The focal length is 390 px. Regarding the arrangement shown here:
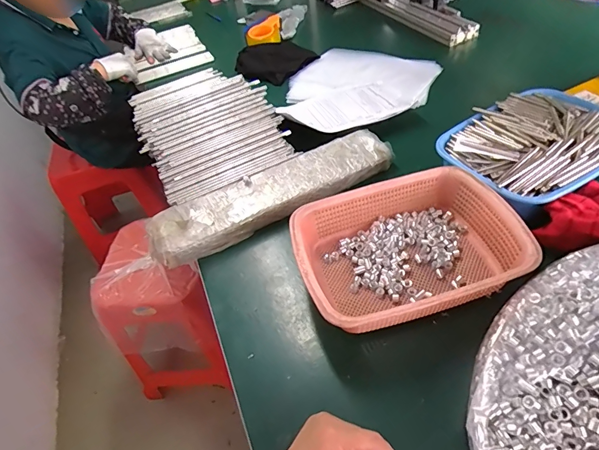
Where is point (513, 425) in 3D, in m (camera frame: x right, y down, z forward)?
(0.202, 0.189, 0.365)

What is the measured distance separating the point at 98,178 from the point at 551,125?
1293 mm

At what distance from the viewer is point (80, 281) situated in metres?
1.53

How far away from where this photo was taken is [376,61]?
1.02 m

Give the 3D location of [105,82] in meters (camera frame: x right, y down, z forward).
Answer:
(-0.492, -0.361, 0.981)

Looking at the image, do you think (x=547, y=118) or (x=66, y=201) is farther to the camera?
(x=66, y=201)

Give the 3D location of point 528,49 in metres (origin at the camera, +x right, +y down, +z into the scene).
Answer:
(0.744, -0.569, 1.255)

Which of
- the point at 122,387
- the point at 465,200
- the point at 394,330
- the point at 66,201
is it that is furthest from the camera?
the point at 66,201

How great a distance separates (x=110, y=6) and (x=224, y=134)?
80.9 cm

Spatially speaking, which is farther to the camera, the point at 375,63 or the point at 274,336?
the point at 375,63

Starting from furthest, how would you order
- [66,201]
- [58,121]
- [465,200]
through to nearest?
[66,201] > [58,121] > [465,200]

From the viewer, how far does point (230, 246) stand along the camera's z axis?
652 millimetres

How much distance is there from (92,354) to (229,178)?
950 mm

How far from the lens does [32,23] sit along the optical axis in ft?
2.98

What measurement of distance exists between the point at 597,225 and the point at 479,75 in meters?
1.05

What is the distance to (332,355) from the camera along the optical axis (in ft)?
1.62

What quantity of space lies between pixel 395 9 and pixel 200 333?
43.94 inches

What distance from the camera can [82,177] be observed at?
1291 mm

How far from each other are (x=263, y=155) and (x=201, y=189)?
0.448ft

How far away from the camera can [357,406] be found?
0.45 meters

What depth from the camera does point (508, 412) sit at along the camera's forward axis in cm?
37.3

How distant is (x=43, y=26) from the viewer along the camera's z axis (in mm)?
922
